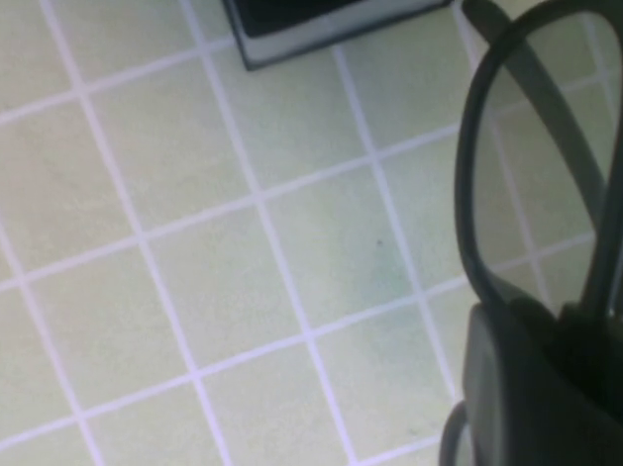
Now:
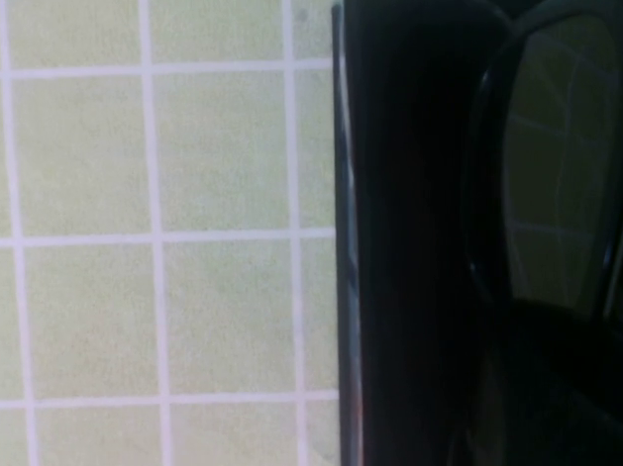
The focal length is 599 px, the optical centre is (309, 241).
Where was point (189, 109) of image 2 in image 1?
out of view
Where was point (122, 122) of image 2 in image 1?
out of view
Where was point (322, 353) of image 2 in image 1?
out of view
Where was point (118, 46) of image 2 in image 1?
out of view
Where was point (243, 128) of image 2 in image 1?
out of view
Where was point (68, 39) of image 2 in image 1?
out of view
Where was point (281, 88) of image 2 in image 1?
out of view
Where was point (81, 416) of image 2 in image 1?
out of view
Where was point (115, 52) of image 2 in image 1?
out of view
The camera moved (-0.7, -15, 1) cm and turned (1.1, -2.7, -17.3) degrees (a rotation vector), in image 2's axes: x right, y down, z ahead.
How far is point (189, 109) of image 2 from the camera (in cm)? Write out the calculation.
Match in image 1: out of view, so can't triangulate
Estimated depth ≈ 16.2 cm
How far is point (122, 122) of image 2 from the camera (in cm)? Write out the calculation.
Match in image 1: out of view, so can't triangulate
Estimated depth ≈ 16.2 cm
